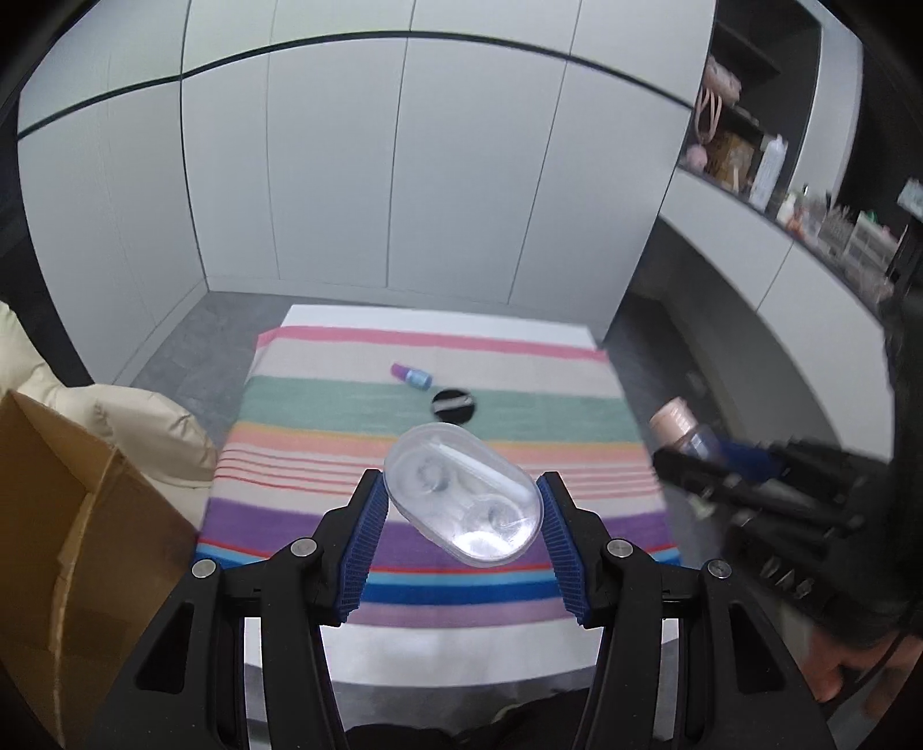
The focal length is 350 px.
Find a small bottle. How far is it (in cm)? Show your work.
Location: (418, 378)
Opposite edges: (390, 368), (431, 383)
Span in the image = sqrt((431 - 390)^2 + (383 - 368)^2) = 44 px
Physical span: about 6.1 cm
Depth = focal length * physical span / span in the image = 350 * 6.1 / 44 = 48.5 cm
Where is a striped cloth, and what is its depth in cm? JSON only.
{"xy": [325, 409], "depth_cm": 42.5}
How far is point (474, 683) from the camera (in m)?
0.239
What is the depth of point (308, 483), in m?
0.354
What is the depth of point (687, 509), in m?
0.900
